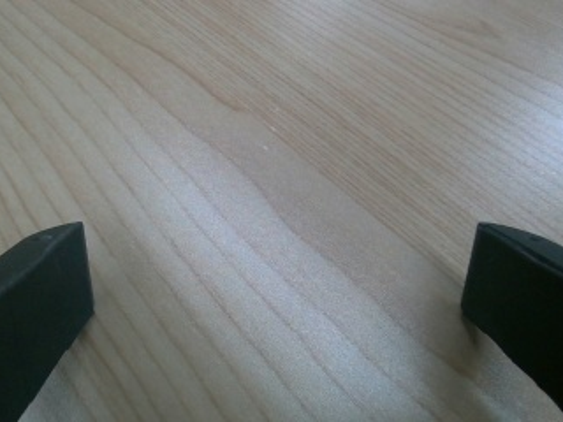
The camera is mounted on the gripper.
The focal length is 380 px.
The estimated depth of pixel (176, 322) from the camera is ninety-two millimetres.
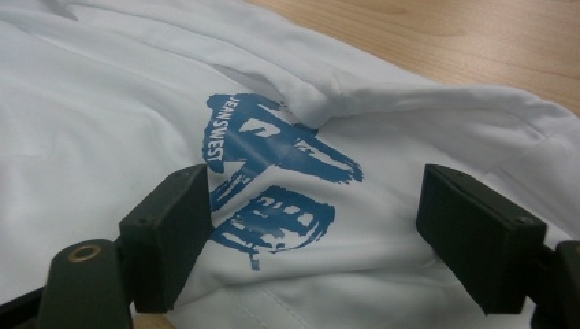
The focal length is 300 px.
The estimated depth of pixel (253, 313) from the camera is eighty-five millimetres.
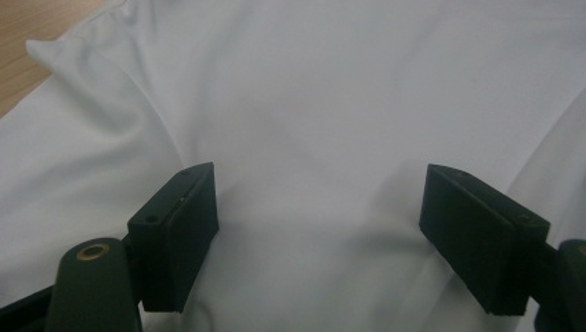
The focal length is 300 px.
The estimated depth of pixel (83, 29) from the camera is one hundred forty-six millimetres.
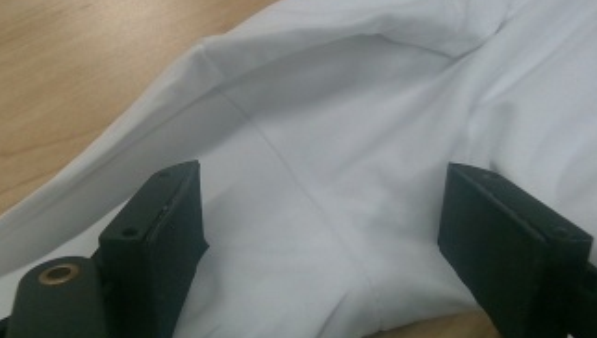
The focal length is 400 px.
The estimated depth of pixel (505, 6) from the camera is one hundred forty-six millimetres.
